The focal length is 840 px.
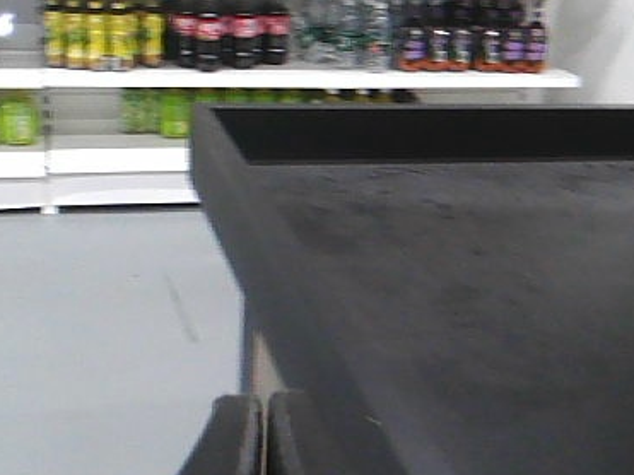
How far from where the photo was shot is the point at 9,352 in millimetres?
1846

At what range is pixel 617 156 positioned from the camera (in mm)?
1235

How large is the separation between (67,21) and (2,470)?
1499 millimetres

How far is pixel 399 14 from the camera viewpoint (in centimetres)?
286.2

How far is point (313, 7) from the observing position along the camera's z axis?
114.07 inches

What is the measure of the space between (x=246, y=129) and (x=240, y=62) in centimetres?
174.2

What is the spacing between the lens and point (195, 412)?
5.598 feet

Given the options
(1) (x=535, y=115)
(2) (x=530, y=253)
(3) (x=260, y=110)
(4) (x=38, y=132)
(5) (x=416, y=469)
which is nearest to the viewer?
(5) (x=416, y=469)

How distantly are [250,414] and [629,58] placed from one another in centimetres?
308.8

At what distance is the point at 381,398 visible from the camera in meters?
0.496

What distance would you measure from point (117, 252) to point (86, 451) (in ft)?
2.954

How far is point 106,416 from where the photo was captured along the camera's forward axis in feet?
5.481

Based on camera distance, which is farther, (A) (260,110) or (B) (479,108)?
(B) (479,108)

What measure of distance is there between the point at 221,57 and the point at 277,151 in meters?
1.718

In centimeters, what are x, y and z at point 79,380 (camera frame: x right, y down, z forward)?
(-50.8, 30.5, 177.4)

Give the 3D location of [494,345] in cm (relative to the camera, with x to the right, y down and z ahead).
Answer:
(14.5, 8.9, 70.7)

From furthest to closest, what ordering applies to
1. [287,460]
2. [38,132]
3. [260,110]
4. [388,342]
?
1. [38,132]
2. [260,110]
3. [388,342]
4. [287,460]

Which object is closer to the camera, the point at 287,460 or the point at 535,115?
the point at 287,460

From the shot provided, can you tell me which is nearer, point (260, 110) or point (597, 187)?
point (260, 110)

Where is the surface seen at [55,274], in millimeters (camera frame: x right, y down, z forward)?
(-700, 98, 2219)

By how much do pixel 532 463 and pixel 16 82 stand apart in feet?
7.401

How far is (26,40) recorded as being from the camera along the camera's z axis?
2.745m

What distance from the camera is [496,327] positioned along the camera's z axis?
0.735 metres
